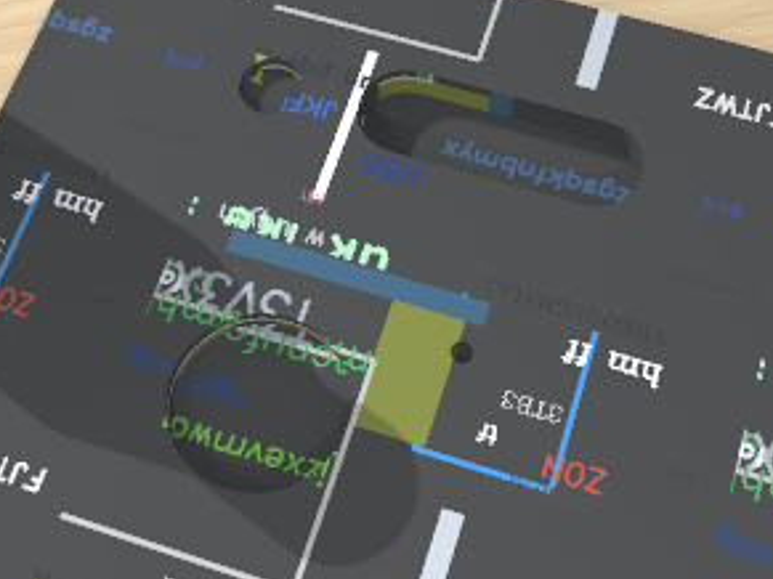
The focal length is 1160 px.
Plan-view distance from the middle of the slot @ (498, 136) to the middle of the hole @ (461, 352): 2 in
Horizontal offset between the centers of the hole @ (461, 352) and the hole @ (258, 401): 2 in
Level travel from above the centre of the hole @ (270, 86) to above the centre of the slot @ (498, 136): 2 in
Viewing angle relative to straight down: 22 degrees
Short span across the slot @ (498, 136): 1 in
